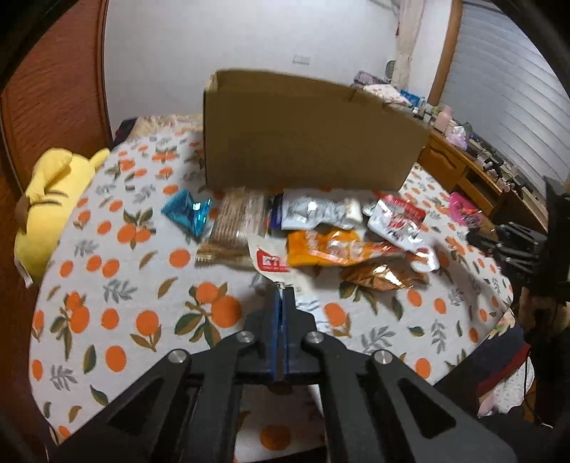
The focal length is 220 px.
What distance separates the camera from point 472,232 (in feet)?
0.623

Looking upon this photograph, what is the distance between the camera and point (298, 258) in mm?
194

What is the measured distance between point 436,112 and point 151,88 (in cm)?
251.5

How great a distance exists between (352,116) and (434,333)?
248 millimetres

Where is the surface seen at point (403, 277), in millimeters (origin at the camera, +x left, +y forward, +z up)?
(-115, 185, -39)

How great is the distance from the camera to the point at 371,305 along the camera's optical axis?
0.597ft

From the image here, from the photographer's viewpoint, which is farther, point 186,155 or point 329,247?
point 186,155

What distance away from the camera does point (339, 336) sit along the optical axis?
0.158 m

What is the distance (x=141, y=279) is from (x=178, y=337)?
0.064 m

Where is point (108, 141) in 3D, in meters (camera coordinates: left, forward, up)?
(0.950, 0.815, 0.516)

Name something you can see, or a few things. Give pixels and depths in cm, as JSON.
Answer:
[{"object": "orange-print cloth", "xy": [117, 321], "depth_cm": 12.9}, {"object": "open cardboard box", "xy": [302, 142], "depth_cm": 22.8}, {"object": "silver-and-red pouch", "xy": [395, 221], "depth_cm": 22.7}, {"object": "blue wrapper", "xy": [187, 212], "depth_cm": 20.0}, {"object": "orange packet", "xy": [320, 249], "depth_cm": 19.8}, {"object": "gold wrapper", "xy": [378, 275], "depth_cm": 18.7}]

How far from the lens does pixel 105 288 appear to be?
0.143m

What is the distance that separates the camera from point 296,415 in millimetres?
112

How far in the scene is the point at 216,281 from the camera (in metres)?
0.175

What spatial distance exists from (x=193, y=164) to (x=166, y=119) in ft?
3.590

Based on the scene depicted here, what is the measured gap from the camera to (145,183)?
0.245m

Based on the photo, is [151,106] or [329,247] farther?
[151,106]

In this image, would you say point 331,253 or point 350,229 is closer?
point 331,253
